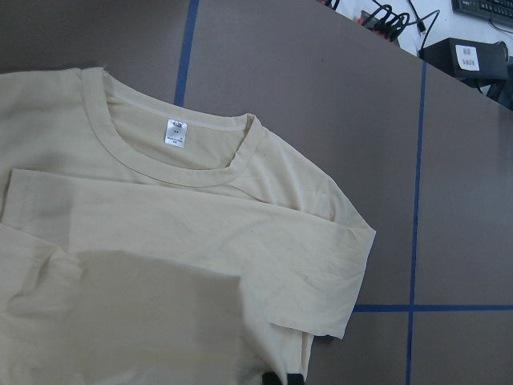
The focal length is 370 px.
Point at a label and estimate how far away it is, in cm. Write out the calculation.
Position in the image: (177, 128)
Endpoints: (173, 145), (178, 121)
Apparent size = √((178 - 173)² + (145 - 121)²) = 25 px
Physical size ≈ 2.6 cm
Distance = focal length · physical size / apparent size = 370 · 2.6 / 25 = 38.5 cm
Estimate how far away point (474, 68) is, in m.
0.765
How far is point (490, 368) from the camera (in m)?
0.665
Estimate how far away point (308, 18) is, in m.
0.485
